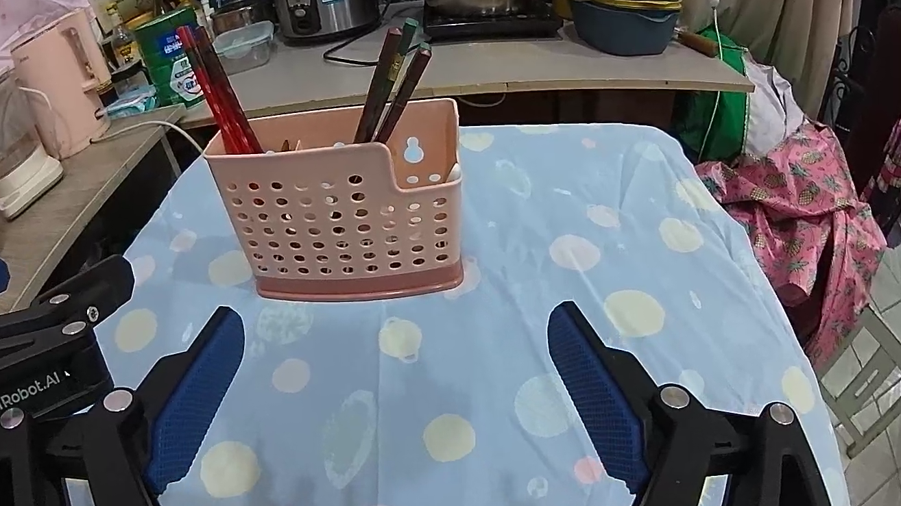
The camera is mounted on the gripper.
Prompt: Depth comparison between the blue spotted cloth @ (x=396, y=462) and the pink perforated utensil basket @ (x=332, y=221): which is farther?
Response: The pink perforated utensil basket is the farther one.

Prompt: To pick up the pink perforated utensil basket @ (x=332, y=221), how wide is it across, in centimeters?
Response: Somewhere near 17.7 centimeters.

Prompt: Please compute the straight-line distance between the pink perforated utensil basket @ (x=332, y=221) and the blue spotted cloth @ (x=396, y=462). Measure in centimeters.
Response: Around 17.5 centimeters, point to point.

